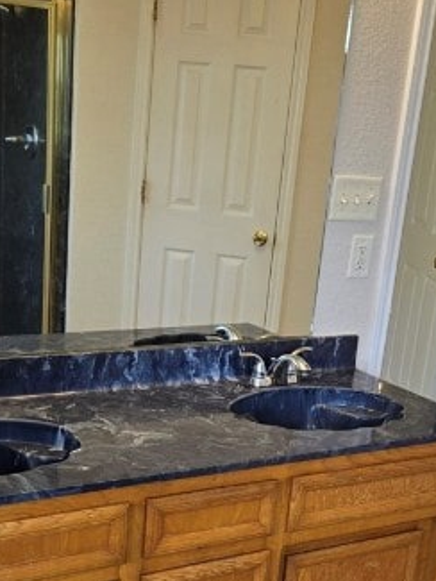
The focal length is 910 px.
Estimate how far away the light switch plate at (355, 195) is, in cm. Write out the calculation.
Edges: (329, 198), (380, 198)
Real size ~ 13.8 cm
Size in pixels = 380 - 329 = 51 px
Depth = focal length * real size / size in pixels = 910 * 13.8 / 51 = 246.2 cm
